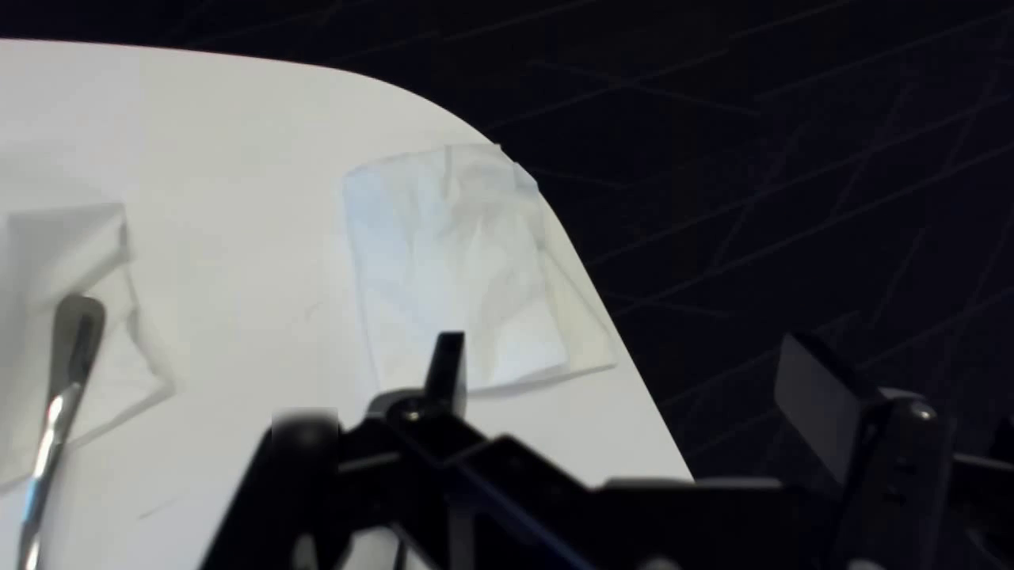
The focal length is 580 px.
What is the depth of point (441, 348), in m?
0.145
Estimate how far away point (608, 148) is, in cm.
125.2
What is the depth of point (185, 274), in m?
0.260
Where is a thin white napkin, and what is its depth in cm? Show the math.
Pixel: (455, 267)
Opposite edges: (456, 147), (496, 386)
Apparent span = √((496 - 456)² + (386 - 147)²) = 242 px
Physical span ≈ 12.2 cm
Depth = focal length × physical span / apparent span = 580 × 12.2 / 242 = 29.2 cm
